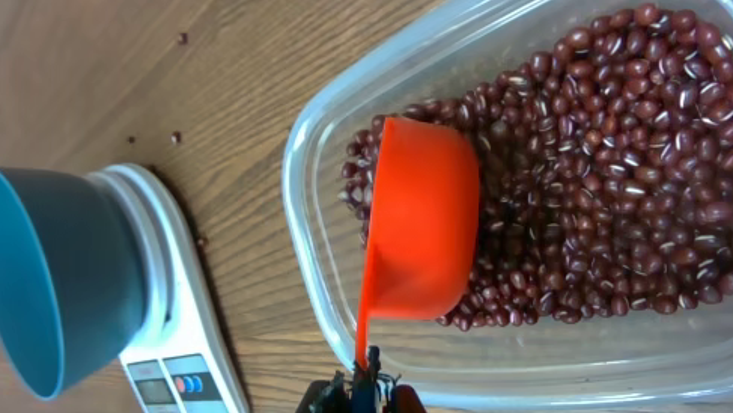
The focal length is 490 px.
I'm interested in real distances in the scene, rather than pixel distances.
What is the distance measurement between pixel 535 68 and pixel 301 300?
0.20m

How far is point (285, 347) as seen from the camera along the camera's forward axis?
323 mm

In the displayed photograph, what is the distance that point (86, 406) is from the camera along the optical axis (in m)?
0.58

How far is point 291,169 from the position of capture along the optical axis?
0.18 metres

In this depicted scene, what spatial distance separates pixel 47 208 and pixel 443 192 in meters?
0.27

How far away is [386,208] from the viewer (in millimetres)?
128

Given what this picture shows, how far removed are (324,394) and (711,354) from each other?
9.3cm

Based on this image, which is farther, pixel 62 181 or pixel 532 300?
pixel 62 181

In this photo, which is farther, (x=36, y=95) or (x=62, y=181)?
(x=36, y=95)

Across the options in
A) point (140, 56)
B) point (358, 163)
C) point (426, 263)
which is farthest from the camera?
point (140, 56)

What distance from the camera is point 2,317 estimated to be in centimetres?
39.1

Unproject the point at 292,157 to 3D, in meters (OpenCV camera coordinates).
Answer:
(-0.027, -0.018, 0.184)

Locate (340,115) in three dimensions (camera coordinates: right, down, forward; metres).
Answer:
(-0.009, -0.032, 0.175)

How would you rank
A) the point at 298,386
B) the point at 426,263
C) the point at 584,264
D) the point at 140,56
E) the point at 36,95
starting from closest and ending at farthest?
the point at 426,263
the point at 584,264
the point at 298,386
the point at 140,56
the point at 36,95

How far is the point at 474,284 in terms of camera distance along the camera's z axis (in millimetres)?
189

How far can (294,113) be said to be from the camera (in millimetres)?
286

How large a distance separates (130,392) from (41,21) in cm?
37.9

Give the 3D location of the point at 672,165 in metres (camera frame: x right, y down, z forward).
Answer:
(0.090, -0.012, 0.142)

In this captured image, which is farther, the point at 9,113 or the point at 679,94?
the point at 9,113

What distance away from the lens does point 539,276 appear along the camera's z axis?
0.17m

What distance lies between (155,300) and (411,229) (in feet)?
0.92

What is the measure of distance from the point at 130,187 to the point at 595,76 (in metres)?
0.32

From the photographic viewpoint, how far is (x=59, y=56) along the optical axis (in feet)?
1.57
